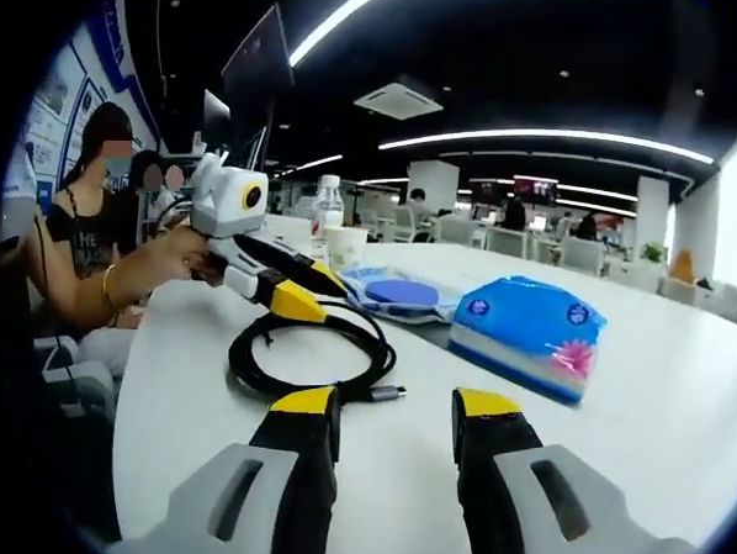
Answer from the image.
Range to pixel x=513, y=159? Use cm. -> 386.9 cm
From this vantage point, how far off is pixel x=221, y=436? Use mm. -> 107 mm
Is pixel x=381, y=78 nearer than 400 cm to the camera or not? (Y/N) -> Y
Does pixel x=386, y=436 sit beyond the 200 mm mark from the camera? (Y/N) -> N
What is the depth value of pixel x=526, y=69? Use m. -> 1.730 m
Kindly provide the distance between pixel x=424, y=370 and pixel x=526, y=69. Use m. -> 3.208 m
